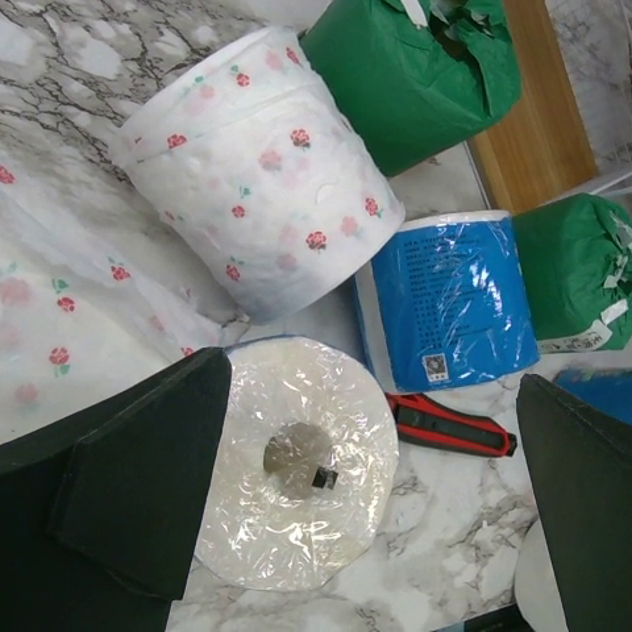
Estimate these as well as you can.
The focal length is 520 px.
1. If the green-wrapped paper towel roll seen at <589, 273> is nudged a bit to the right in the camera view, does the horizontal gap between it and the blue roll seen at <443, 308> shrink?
No.
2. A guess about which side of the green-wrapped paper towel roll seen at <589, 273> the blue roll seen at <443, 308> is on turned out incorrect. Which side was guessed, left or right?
Right.
